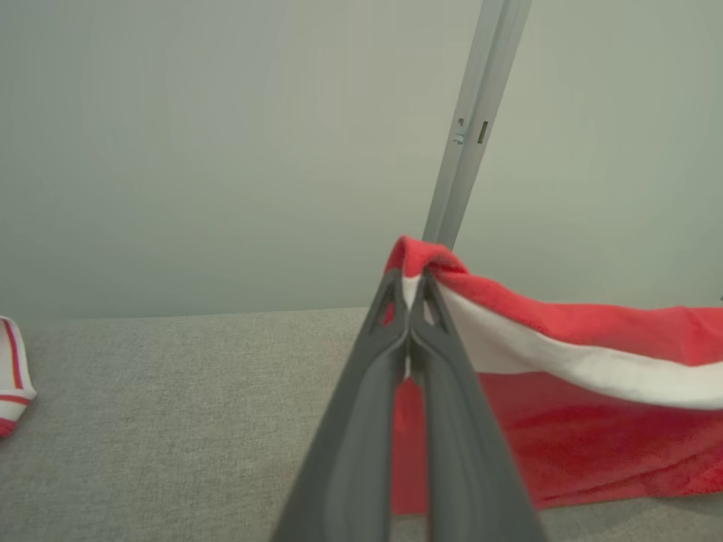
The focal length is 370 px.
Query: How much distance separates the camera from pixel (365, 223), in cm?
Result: Somewhere near 59.6 cm.
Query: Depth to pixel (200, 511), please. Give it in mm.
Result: It's 193 mm away.
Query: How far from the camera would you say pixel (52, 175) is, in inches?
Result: Pixel (52, 175) sits about 18.6 in away.
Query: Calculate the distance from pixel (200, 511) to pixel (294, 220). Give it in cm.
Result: About 42.5 cm, straight-line.
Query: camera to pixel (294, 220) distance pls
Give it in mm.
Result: Around 568 mm.
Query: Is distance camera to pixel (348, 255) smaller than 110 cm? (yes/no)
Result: yes
